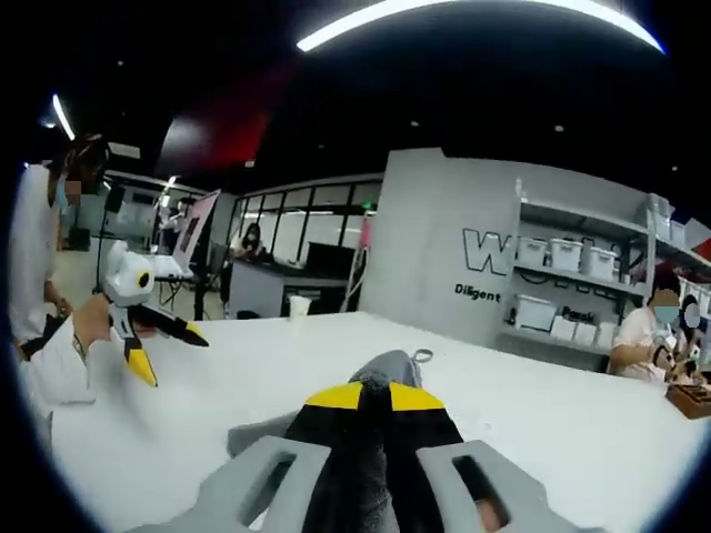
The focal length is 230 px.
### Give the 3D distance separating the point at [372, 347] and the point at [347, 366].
19.2 cm.

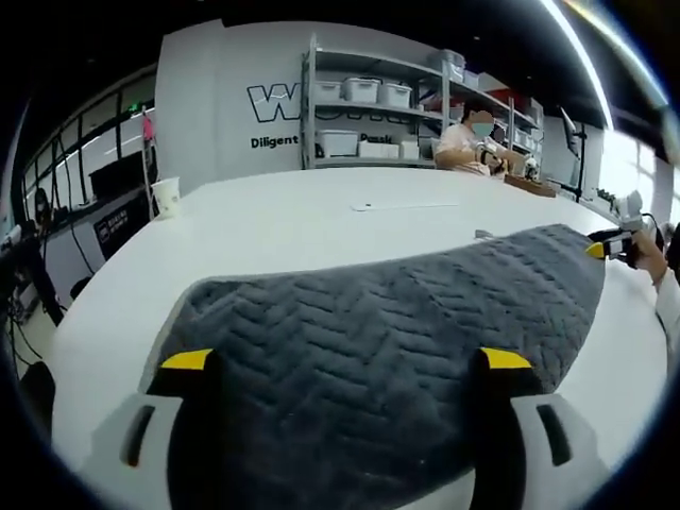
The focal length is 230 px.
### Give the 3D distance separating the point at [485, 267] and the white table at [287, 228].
25.3 cm.

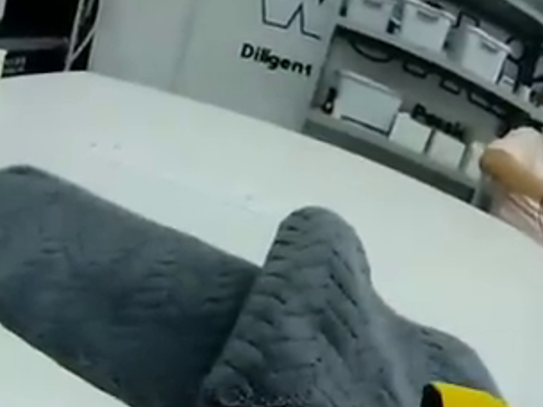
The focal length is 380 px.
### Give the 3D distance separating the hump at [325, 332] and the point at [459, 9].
288.4 cm.

